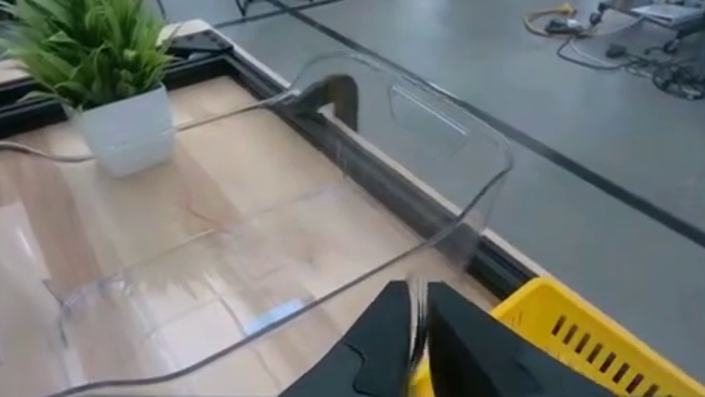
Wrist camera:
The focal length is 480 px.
The camera sees the spot at pixel (58,326) at a depth of 29.2 cm.
The spot at pixel (426,76) has a depth from the camera of 239.7 cm.
The distance between the camera and the spot at pixel (376,104) comes out to 43.0 cm.
In this photo, of the spot at pixel (581,78) and the spot at pixel (162,308), the one closer to the camera is the spot at pixel (162,308).
